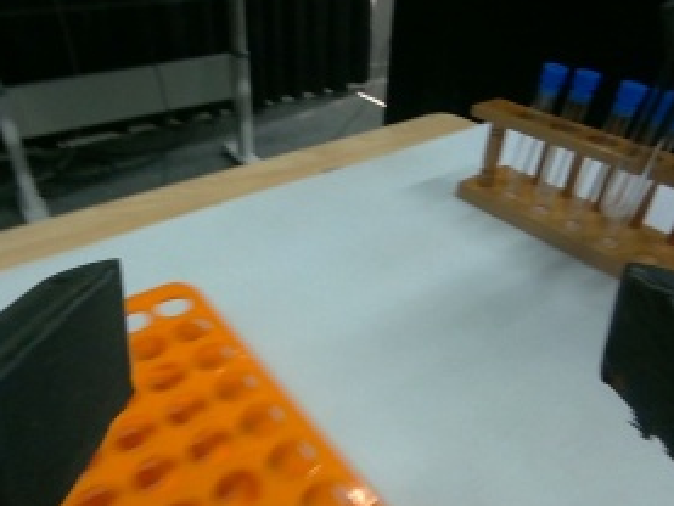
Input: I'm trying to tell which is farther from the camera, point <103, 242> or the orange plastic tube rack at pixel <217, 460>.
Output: point <103, 242>
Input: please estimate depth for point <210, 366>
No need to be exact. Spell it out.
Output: twenty-five centimetres
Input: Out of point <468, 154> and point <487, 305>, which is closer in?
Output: point <487, 305>
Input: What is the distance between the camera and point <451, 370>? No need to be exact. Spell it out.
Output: thirty-one centimetres
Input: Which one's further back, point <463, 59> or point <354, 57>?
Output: point <354, 57>
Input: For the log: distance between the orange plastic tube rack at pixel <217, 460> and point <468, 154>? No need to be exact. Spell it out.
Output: forty-six centimetres
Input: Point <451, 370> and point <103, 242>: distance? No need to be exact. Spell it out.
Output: twenty-eight centimetres
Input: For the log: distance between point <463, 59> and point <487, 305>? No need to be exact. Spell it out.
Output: one hundred ten centimetres
